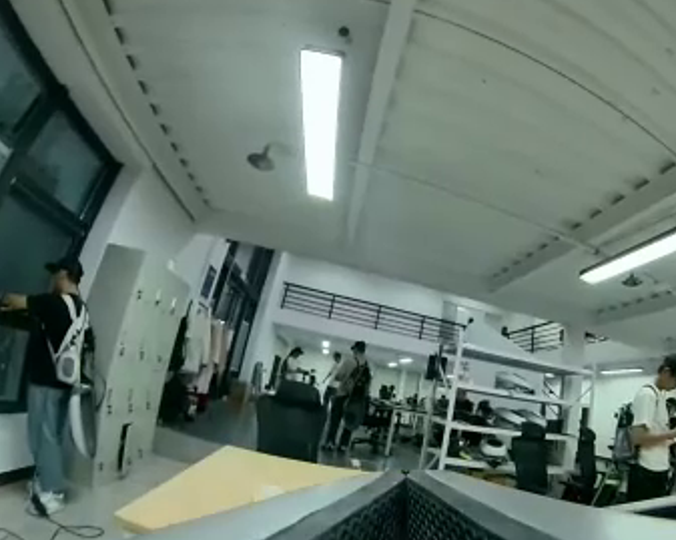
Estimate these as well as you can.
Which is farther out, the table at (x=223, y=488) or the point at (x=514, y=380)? The point at (x=514, y=380)
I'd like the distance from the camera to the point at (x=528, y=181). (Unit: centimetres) Approximately 193.0 cm
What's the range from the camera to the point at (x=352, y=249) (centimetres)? Approximately 360.8 cm
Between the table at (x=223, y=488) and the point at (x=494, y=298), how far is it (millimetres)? Approximately 3621 mm
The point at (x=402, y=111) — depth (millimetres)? Approximately 1805 mm
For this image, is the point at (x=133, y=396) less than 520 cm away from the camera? Yep
